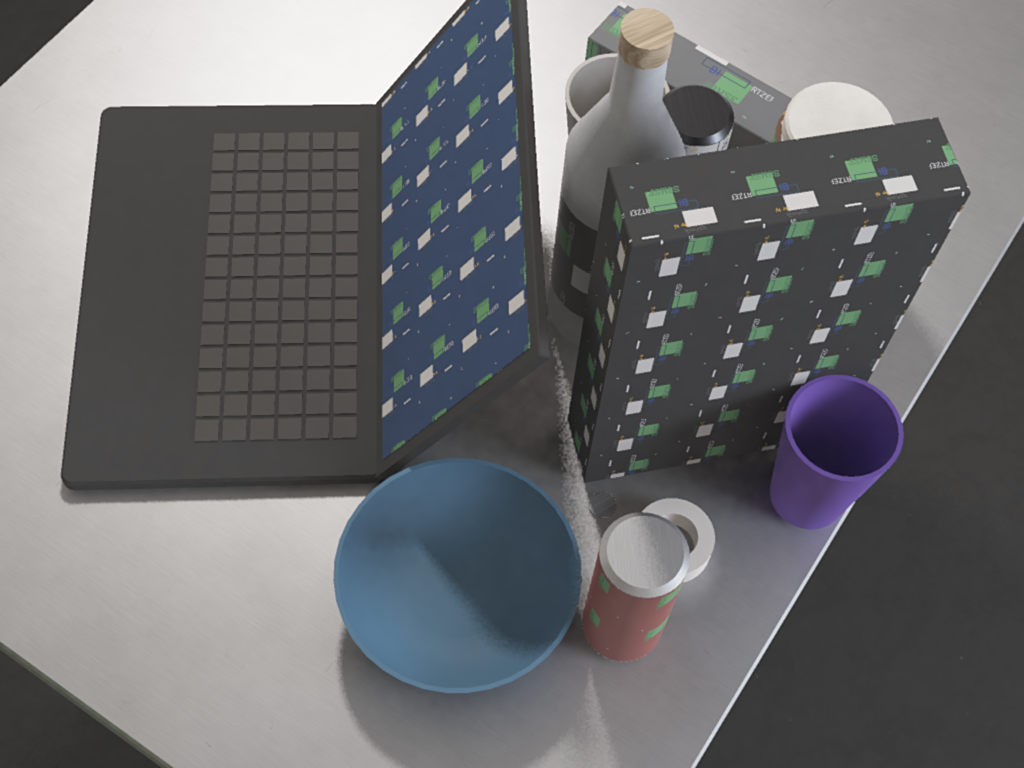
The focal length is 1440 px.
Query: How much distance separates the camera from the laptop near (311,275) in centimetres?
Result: About 106.0cm.
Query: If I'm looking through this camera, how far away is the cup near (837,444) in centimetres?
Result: About 98.6cm.
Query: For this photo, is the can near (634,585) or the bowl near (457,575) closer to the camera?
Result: The can.
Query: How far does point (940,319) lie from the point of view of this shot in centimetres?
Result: About 107.8cm.
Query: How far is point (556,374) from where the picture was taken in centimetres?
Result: About 104.4cm.
